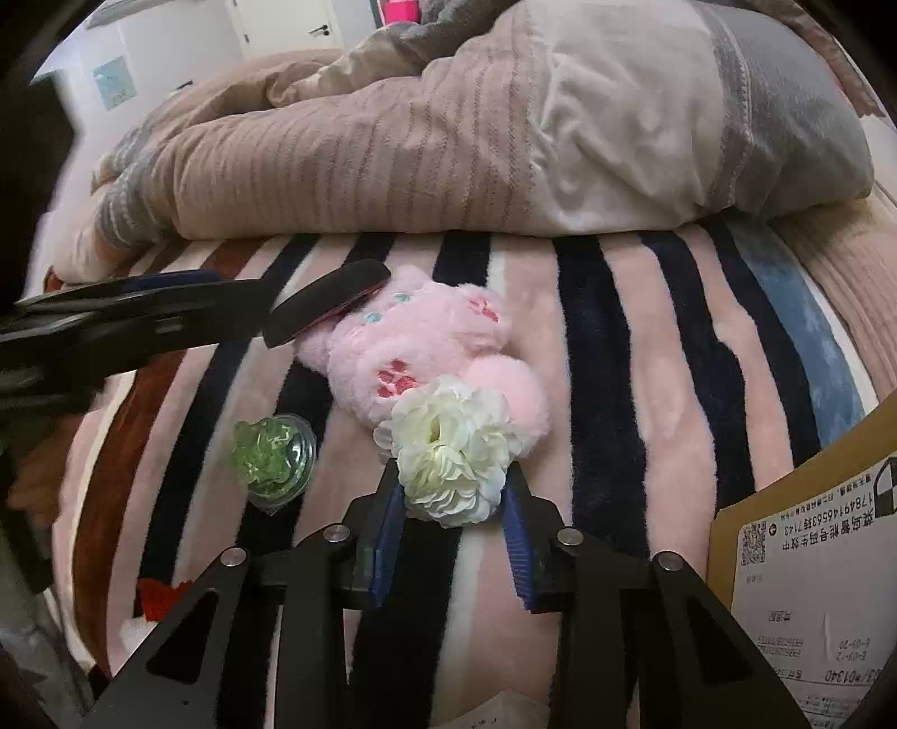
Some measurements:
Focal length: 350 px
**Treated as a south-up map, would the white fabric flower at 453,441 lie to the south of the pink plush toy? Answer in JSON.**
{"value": "no"}

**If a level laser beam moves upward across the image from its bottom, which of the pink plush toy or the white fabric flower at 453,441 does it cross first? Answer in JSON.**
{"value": "the white fabric flower"}

